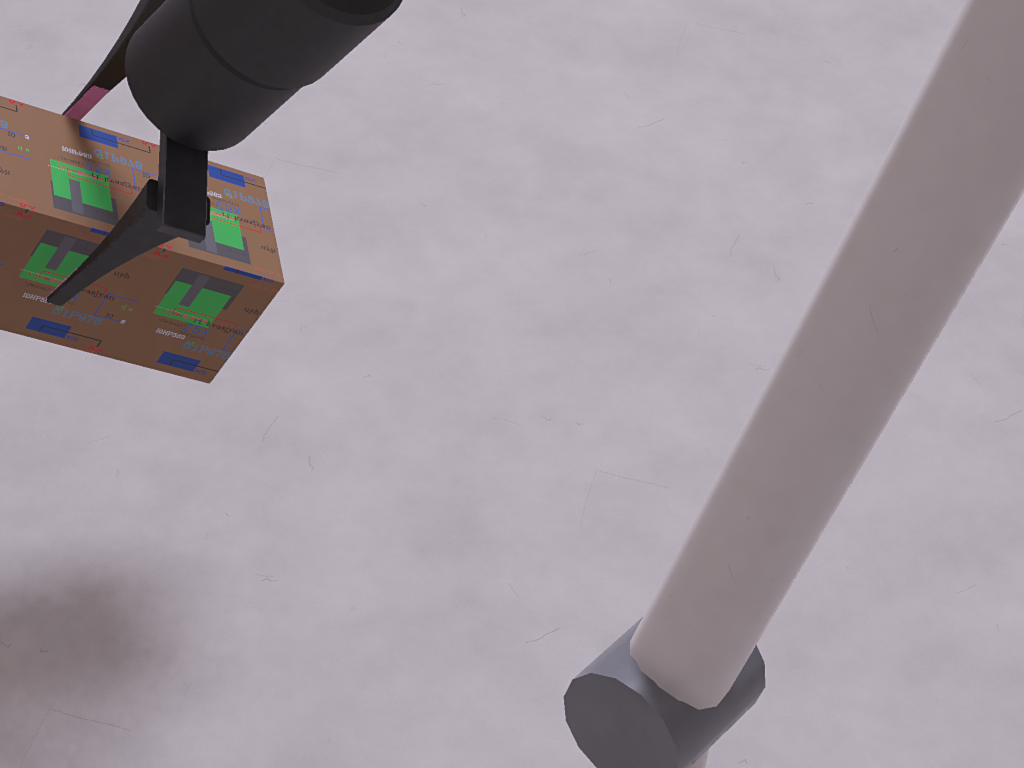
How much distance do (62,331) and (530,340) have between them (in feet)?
1.250

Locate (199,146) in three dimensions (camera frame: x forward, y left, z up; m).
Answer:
(1.000, 0.125, 0.095)

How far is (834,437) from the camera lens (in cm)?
84.1

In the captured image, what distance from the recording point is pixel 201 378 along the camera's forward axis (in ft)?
3.811

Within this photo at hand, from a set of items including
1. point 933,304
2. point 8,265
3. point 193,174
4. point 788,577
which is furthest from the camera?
point 8,265

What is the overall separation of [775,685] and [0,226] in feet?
1.477

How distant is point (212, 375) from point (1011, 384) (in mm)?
512

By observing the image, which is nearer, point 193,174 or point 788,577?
point 788,577

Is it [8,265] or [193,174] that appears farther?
[8,265]

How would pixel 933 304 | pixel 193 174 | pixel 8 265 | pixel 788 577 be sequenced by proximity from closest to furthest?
pixel 933 304 → pixel 788 577 → pixel 193 174 → pixel 8 265

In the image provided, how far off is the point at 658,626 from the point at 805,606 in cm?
35.8

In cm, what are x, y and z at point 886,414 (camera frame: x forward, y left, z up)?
(83.9, -12.6, -1.0)

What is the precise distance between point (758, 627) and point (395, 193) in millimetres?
657

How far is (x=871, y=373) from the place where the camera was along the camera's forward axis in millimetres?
816

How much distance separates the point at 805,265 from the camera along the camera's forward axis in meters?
1.512

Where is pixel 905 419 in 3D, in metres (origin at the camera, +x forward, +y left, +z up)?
(1.411, -0.222, -0.020)

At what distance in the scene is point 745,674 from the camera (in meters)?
0.985

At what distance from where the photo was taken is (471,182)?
1.548 metres

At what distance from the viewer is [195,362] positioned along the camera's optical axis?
1.152 m

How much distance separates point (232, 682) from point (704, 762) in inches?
11.76

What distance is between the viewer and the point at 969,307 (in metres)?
1.494

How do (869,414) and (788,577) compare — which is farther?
(788,577)

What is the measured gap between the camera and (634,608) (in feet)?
4.196
